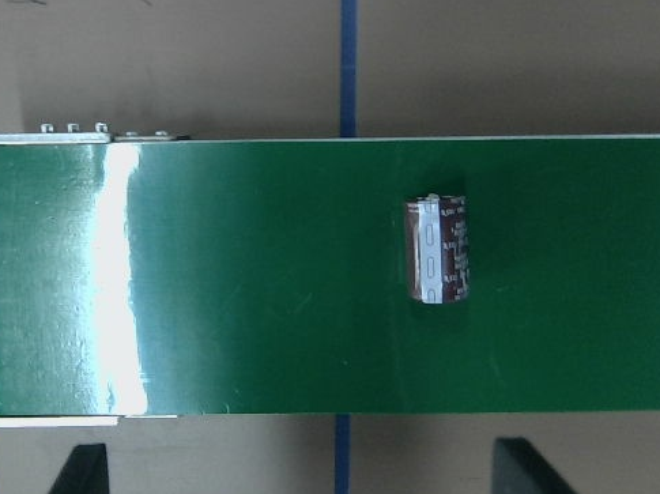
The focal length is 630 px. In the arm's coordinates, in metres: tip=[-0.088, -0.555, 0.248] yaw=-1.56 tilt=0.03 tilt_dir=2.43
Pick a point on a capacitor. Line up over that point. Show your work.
Capacitor: at (437, 240)
Going straight down, the gripper lands at: (276, 291)
Error right in the picture ~ 0.081 m
Error up in the picture ~ 0.030 m
Picture right, in the arm's axes = (cos(yaw), sin(yaw)) = (cos(-1.56), sin(-1.56)) = (0.011, -1.000)
Picture up, in the arm's axes = (-sin(yaw), cos(yaw)) = (1.000, 0.011)
Move = error right * picture right + error up * picture up = 0.081 * (0.011, -1.000) + 0.030 * (1.000, 0.011) = (0.031, -0.081) m
New position = tip + move = (-0.088, -0.555) + (0.031, -0.081) = (-0.057, -0.636) m
Length of the move = sqrt(0.031**2 + (-0.081)**2) = 0.087 m
Already lined up (within 0.02 m)? 0.087 >= 0.02, so no
